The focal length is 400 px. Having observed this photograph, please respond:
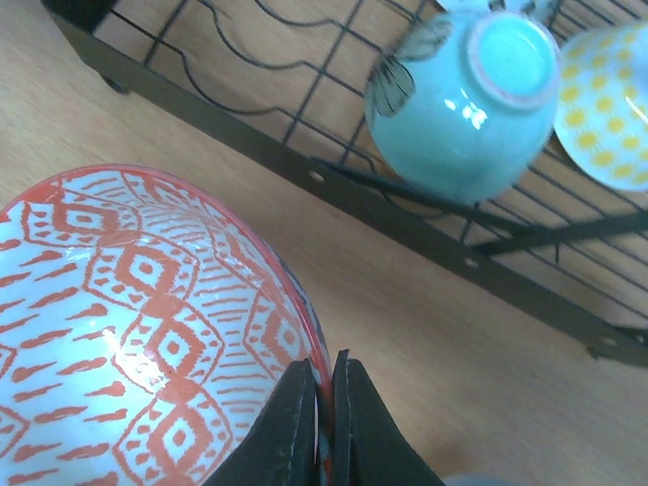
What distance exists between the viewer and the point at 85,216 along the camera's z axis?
12.1cm

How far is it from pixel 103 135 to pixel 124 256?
0.148m

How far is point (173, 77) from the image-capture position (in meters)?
0.251

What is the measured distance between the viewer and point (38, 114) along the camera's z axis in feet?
0.767

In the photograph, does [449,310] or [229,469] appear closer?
[229,469]

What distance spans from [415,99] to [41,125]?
21.7 cm

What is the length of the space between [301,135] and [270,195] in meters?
0.046

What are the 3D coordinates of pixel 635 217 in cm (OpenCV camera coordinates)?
(10.0, -0.8, 12.8)

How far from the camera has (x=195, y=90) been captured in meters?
0.254

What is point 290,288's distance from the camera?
9.7 centimetres

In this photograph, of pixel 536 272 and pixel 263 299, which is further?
pixel 536 272

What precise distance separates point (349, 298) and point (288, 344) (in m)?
0.136

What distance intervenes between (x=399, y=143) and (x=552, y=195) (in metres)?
0.144

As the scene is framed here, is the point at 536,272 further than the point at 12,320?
Yes

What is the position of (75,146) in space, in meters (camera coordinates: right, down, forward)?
(-0.148, -0.058, 0.236)

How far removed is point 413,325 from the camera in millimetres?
262

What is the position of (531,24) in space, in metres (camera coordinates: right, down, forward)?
(0.106, -0.111, 0.202)

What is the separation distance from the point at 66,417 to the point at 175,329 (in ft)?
0.141

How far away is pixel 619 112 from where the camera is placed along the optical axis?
0.243 m

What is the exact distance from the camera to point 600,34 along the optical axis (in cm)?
26.4

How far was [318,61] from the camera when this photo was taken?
0.273 m

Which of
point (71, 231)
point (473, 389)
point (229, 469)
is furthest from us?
point (473, 389)

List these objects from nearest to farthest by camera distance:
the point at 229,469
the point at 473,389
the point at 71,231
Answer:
the point at 229,469 < the point at 71,231 < the point at 473,389
